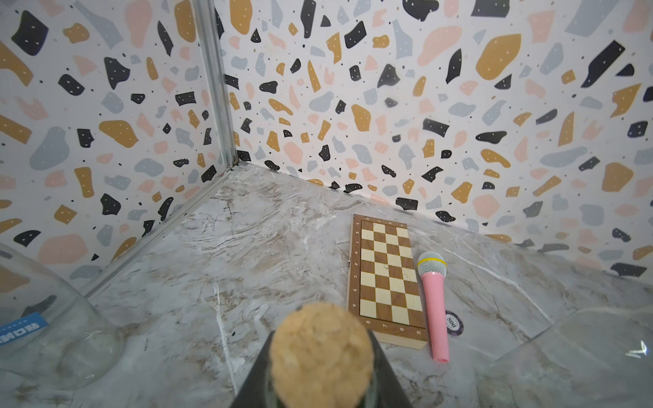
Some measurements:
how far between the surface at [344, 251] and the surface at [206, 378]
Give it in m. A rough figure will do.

Around 0.29 meters.

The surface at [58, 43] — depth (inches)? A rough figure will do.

Around 12 inches.

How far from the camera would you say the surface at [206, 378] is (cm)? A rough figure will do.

Around 30 centimeters.

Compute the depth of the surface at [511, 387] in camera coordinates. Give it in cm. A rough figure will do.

Around 28 centimeters.

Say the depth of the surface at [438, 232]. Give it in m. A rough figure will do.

Around 0.55 meters.

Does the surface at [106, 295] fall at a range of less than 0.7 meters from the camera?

Yes.

